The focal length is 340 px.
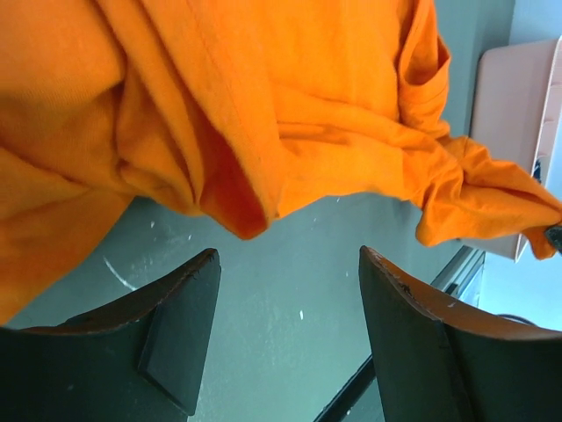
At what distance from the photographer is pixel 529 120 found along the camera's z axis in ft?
1.409

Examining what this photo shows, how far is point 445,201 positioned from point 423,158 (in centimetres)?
5.6

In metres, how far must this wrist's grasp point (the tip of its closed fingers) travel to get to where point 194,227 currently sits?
0.051

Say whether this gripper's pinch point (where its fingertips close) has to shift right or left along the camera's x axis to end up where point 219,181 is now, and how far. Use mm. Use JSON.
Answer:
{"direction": "left", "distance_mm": 23}

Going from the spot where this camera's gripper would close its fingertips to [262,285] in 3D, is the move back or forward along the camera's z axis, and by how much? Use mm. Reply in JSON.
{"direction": "forward", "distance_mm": 66}

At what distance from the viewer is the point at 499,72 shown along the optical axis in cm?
44.1

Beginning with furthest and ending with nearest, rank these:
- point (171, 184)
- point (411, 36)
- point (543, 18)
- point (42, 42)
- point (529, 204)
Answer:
point (543, 18) > point (529, 204) > point (411, 36) > point (171, 184) > point (42, 42)

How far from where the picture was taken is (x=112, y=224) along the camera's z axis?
130 mm

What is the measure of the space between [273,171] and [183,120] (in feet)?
0.130

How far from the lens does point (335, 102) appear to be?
211 millimetres

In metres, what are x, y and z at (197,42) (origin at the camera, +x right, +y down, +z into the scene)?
(-0.026, -0.050, 0.100)

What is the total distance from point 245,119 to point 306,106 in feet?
0.286

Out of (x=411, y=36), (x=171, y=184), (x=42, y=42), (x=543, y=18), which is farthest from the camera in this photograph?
(x=543, y=18)

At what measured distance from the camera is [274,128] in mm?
134

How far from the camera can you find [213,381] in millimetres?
198

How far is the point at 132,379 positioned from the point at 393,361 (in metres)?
0.070

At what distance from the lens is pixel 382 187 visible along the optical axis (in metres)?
0.246

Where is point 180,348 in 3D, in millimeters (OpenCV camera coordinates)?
(-30, 39, 98)

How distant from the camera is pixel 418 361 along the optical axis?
0.260ft

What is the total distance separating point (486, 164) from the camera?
0.330 m

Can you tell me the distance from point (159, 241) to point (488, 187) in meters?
0.315

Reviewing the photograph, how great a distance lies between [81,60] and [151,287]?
6.3 cm

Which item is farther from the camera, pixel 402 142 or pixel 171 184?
pixel 402 142

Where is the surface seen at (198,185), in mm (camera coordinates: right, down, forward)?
(-29, -9, 115)

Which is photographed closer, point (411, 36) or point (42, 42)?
point (42, 42)

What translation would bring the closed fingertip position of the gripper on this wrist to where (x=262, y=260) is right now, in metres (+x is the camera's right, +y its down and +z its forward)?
(-0.015, 0.011, 0.061)

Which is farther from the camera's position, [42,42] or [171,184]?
[171,184]
